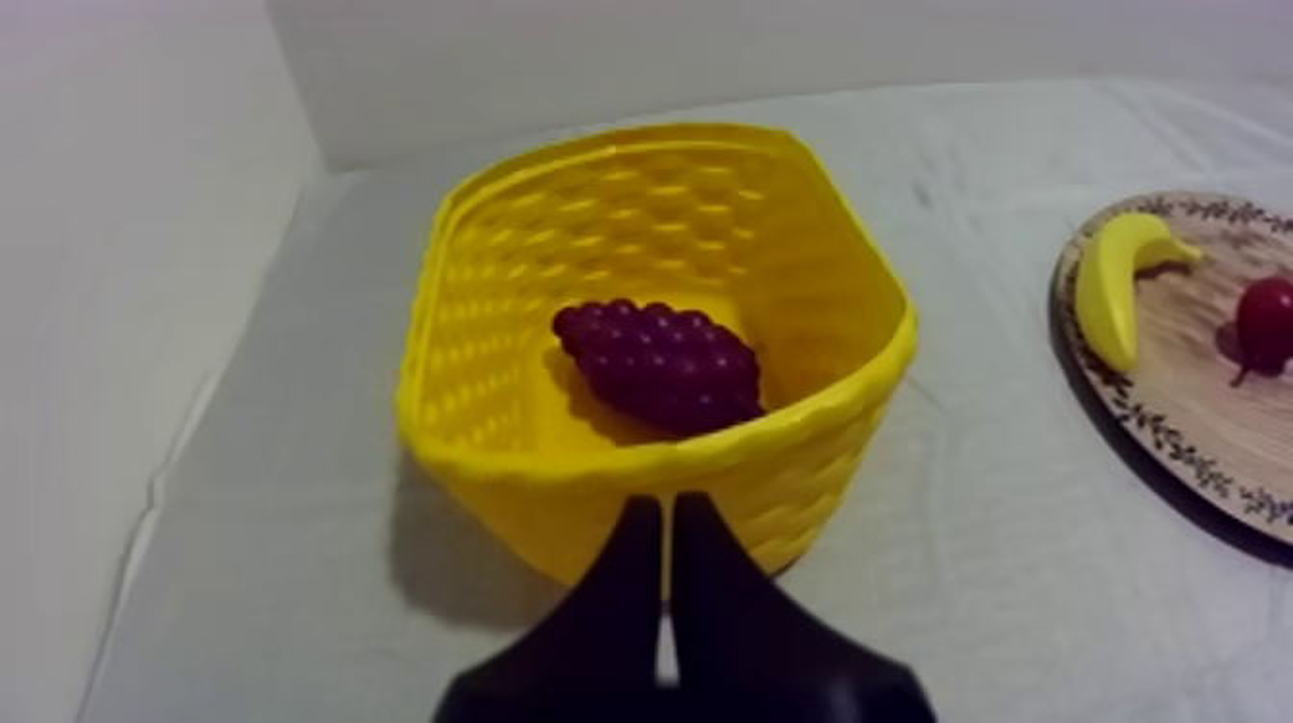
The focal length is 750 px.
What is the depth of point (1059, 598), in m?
0.274
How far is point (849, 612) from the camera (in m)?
0.293
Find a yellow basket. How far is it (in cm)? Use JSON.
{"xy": [828, 443], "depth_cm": 23.9}
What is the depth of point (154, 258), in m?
0.430
